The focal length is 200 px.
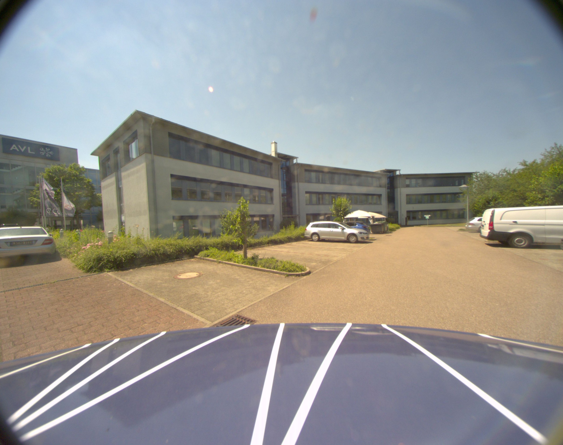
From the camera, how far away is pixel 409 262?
751 centimetres

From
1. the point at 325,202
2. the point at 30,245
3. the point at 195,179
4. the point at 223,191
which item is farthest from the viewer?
the point at 325,202

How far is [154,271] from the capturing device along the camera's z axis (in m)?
6.75

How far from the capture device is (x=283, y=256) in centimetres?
931

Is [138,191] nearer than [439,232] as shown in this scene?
Yes

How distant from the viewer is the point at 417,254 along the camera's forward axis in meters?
9.05

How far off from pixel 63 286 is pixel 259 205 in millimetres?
18097

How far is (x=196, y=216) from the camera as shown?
54.9 ft

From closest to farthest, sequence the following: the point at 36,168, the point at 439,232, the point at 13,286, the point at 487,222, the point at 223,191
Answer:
1. the point at 13,286
2. the point at 487,222
3. the point at 223,191
4. the point at 439,232
5. the point at 36,168

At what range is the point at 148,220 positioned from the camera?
13.9m

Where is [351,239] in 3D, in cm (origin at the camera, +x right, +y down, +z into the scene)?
(452, 98, 1296)

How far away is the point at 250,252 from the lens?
1054 cm

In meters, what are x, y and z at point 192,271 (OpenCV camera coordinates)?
(-3.07, 1.59, 6.71)

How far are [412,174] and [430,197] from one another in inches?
235

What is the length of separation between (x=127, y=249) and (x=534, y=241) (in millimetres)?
16567

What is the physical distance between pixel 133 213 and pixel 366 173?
1311 inches

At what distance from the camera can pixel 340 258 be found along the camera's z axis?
28.3 ft

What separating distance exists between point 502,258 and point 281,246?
998 cm

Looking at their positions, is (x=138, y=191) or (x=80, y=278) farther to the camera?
(x=138, y=191)

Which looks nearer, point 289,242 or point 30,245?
point 30,245

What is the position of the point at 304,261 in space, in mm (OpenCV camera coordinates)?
(909, 1527, 8118)

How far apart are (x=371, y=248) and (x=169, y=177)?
49.2 feet

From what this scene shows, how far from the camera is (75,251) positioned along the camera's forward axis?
8.73 metres
